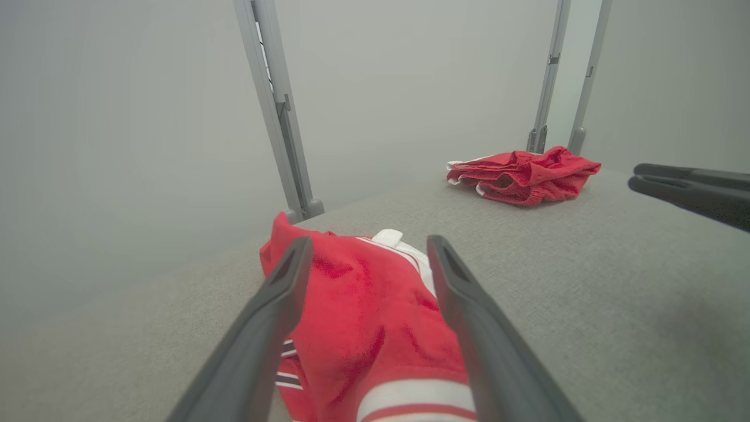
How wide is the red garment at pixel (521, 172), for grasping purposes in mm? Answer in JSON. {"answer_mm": 70}
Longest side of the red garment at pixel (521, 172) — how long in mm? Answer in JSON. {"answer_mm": 172}
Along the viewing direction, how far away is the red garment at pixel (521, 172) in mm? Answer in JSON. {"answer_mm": 362}
